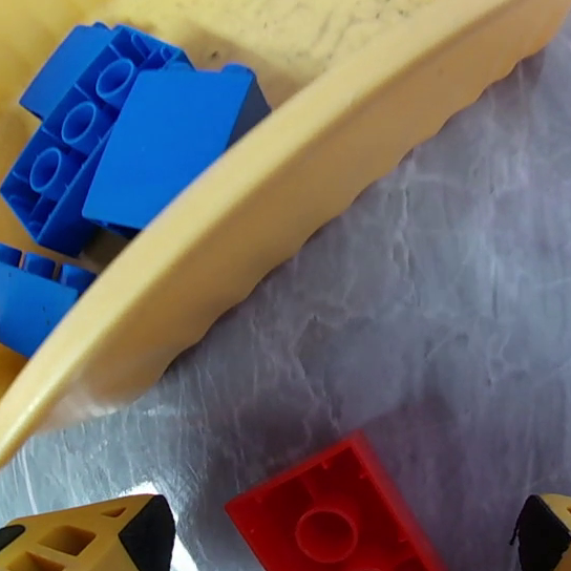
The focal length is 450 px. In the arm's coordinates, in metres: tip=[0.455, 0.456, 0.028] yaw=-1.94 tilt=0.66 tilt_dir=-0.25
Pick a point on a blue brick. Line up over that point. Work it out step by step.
Blue brick: pixel (14, 303)
Spot straight below the gripper: (352, 525)
Error right in the picture ≈ -0.080 m
Error up in the picture ≈ 0.048 m
Picture right, in the arm's axes = (cos(yaw), sin(yaw)) = (cos(-1.94), sin(-1.94)) = (-0.361, -0.933)
Picture up, in the arm's axes = (-sin(yaw), cos(yaw)) = (0.933, -0.361)
Move = error right × picture right + error up × picture up = -0.080 × (-0.361, -0.933) + 0.048 × (0.933, -0.361) = (0.074, 0.057) m
New position = tip + move = (0.455, 0.456) + (0.074, 0.057) = (0.529, 0.513) m
Length of the move = √(0.074² + 0.057²) = 0.093 m
Lined up before the move (within 0.02 m)? 0.093 ≥ 0.02, so no
